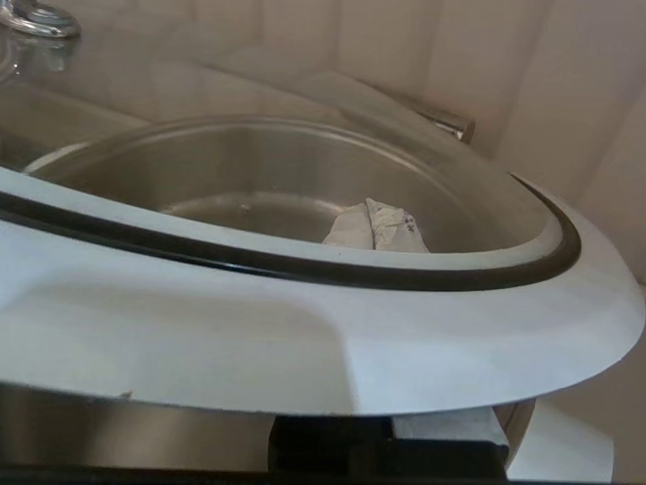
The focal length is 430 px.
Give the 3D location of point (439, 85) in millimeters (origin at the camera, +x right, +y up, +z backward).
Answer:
(94, 128, -349)

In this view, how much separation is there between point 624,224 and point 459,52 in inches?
7.52

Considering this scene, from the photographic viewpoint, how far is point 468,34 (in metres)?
0.318

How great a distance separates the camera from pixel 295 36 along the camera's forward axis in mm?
384

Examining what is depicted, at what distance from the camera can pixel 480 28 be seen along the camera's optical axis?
313 millimetres

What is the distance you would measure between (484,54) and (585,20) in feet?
0.220

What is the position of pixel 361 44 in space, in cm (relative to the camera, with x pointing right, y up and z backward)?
(3.2, 16.6, -36.0)

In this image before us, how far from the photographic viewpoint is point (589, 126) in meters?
0.314

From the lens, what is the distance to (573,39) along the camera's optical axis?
29.0cm

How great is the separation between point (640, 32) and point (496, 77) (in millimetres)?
91

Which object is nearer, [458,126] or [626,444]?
[626,444]

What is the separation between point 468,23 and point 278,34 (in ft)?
0.551

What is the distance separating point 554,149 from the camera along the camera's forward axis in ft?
1.094

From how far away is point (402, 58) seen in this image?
1.150ft

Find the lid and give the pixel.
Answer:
[236,323]

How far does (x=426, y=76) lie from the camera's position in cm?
35.0
